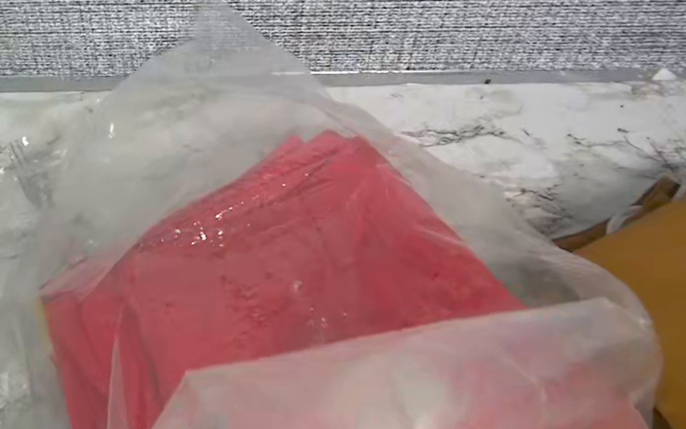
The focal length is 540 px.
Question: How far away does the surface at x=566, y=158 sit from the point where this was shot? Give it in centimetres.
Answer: It's about 57.8cm away.

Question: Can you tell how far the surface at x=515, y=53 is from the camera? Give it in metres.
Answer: Roughly 0.642m from the viewpoint.

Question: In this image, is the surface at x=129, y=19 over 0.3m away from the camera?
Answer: yes

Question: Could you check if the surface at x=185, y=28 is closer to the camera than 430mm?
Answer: no

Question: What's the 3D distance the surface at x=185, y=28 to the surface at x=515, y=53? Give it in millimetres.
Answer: About 359mm apart.

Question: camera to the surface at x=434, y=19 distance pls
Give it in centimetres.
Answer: Roughly 59.2cm from the viewpoint.

